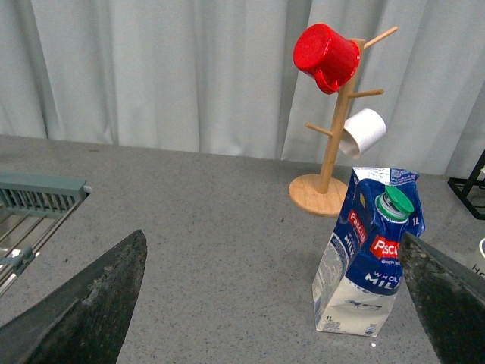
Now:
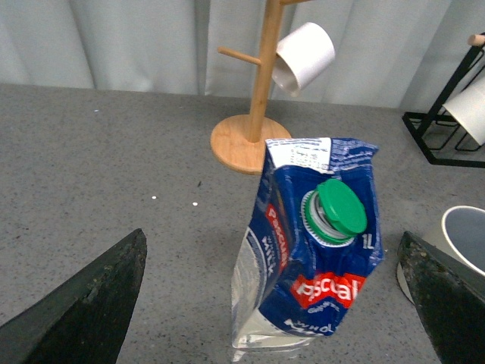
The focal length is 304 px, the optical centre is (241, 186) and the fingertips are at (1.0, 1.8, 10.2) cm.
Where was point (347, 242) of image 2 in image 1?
[403, 220]
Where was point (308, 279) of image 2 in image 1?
[381, 238]
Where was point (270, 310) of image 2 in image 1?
[354, 271]
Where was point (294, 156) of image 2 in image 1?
[369, 175]
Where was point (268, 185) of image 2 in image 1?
[353, 194]
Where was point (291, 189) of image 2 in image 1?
[369, 190]
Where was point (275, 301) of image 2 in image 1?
[359, 261]
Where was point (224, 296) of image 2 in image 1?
[307, 296]
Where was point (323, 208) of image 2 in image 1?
[389, 198]
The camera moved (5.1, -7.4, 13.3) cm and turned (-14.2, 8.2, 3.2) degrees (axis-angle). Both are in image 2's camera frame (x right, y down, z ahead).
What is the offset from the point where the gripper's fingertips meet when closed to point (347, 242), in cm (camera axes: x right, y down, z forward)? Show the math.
In image 1: (403, 220)
Lens distortion: small
Corrected for the turn = (403, 220) rotated by (14.2, -8.2, -3.2) degrees = (351, 137)
Disparity in y = 137 - 242 = -105 px
Pixels from centre = 137 - 186 = -49 px
Depth = (focal length * move down - pixels from centre * move ahead) / disparity = (304 * (-7.4) - (-49) * 13.3) / (-105) = (-2249.6 - (-651.7)) / (-105) = -1597.9 / (-105) = 15.2 cm
Right of the camera = (x - centre x) * depth / focal length = (347 - 241) * 15.2 / 304 = 5.3 cm
Down from the camera = (y - centre y) * depth / focal length = (242 - 186) * 15.2 / 304 = 2.8 cm
Offset = (right, down, depth) - fingertips = (5.3, 2.8, 15.2) - (1.0, 1.8, 10.2) = (4.3, 1.0, 5.0) cm
Between the fingers? no
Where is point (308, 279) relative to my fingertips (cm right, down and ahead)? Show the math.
In image 1: (381, 238)
Lens distortion: small
Corrected for the turn = (381, 238) rotated by (14.2, -8.2, -3.2) degrees = (331, 155)
Disparity in y = 155 - 279 = -124 px
Pixels from centre = 155 - 186 = -31 px
Depth = (focal length * move down - pixels from centre * move ahead) / disparity = (304 * (-7.4) - (-31) * 13.3) / (-124) = (-2249.6 - (-412.3)) / (-124) = -1837.3 / (-124) = 14.8 cm
Right of the camera = (x - centre x) * depth / focal length = (308 - 241) * 14.8 / 304 = 3.3 cm
Down from the camera = (y - centre y) * depth / focal length = (279 - 186) * 14.8 / 304 = 4.5 cm
Offset = (right, down, depth) - fingertips = (3.3, 4.5, 14.8) - (1.0, 1.8, 10.2) = (2.3, 2.7, 4.6) cm
Between the fingers? no
